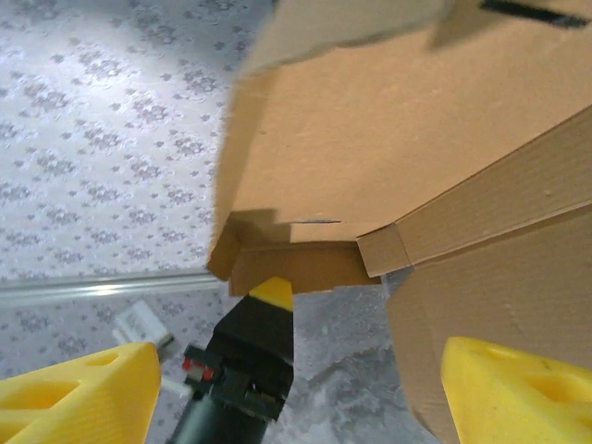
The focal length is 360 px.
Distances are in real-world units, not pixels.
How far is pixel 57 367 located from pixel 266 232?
0.19 m

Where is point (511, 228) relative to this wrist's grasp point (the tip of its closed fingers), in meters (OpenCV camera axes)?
(0.126, -0.032, 0.119)

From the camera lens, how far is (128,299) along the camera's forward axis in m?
0.79

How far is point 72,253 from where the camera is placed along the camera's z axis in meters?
0.70

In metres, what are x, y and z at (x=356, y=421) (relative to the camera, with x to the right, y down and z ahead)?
(0.059, 0.200, 0.360)

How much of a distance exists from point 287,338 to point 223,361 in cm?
4.8

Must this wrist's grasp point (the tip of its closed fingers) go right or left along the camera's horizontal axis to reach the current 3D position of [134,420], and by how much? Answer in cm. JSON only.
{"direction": "left", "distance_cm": 3.8}

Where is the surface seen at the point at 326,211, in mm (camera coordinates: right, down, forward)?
(20, -8, 246)

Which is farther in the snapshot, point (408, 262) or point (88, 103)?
point (88, 103)

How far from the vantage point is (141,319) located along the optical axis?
9.81 inches

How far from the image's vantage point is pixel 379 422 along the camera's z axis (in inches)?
12.91

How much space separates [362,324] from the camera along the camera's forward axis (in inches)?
13.81

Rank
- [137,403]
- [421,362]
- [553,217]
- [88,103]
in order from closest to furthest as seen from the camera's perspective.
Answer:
[137,403], [553,217], [421,362], [88,103]

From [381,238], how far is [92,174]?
505 millimetres

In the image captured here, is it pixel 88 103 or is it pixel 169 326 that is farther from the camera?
pixel 169 326

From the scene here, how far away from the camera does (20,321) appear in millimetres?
693

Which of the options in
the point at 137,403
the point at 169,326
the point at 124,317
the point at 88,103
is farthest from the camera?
the point at 169,326

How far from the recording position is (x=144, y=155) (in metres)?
0.59

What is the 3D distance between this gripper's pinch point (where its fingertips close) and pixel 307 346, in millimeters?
375

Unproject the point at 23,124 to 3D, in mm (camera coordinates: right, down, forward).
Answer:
(-379, -136, 494)

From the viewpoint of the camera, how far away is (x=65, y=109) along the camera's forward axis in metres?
0.50

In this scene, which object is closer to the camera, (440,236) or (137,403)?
(137,403)

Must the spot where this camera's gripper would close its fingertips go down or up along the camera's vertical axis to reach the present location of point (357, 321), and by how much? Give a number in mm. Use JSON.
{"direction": "down", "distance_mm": 62}

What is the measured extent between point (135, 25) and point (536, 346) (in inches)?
20.71

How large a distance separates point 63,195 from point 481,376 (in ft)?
2.24

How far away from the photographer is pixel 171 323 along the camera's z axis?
787 millimetres

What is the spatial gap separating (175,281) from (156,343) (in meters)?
0.64
